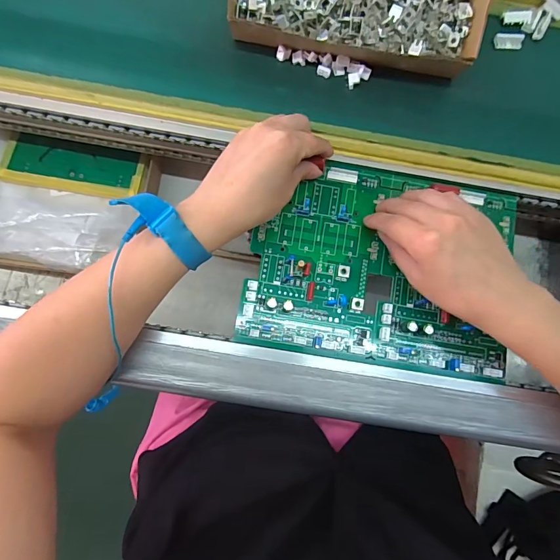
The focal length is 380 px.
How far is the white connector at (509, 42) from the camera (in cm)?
37.7
